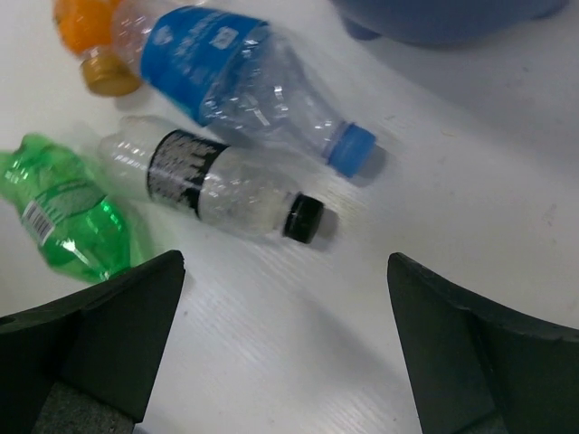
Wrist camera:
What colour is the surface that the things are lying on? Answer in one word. White
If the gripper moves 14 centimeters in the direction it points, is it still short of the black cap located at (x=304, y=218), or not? Nope.
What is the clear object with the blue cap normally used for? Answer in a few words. Holding a drink
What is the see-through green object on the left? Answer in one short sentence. It is a green plastic bottle.
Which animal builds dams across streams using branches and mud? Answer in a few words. The beaver
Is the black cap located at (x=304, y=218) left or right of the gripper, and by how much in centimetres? 1.0 centimeters right.
